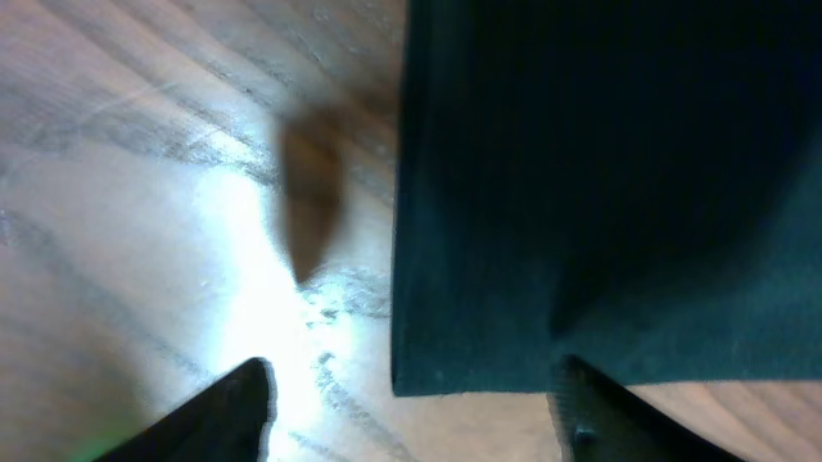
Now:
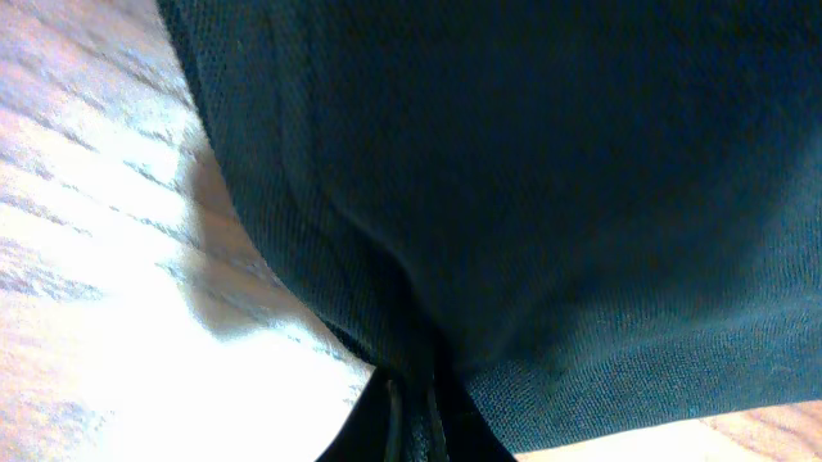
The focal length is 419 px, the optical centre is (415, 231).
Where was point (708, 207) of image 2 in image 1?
[788, 184]
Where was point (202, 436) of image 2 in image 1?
[348, 325]
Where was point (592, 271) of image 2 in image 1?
[684, 226]
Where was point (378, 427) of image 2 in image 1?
on the gripper
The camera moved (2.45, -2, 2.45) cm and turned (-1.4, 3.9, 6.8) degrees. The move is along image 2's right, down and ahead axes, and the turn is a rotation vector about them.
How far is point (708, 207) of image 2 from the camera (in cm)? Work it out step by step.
Match in image 1: (788, 184)
Lens distortion: small
Corrected for the turn = (788, 184) rotated by (1.4, -3.9, -6.8) degrees = (733, 136)
Parallax in y = 136 − 207 = -71 px
Pixels from centre = 136 − 231 = -95 px
Depth = (focal length × move down − pixels from centre × move ahead) ÷ parallax = (419 × (-2) − (-95) × 2.45) ÷ (-71) = (-838 − (-232.75)) ÷ (-71) = -605.25 ÷ (-71) = 8.5 cm
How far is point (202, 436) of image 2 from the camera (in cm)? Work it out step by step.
Match in image 1: (348, 325)
Lens distortion: small
Corrected for the turn = (348, 325) rotated by (1.4, -3.9, -6.8) degrees = (330, 324)
Parallax in x = 330 − 202 = 128 px
Pixels from centre = 330 − 415 = -85 px
Depth = (focal length × move right − pixels from centre × move ahead) ÷ parallax = (419 × 2.45 − (-85) × 2.45) ÷ 128 = (1026.55 − (-208.25)) ÷ 128 = 1234.8 ÷ 128 = 9.6 cm
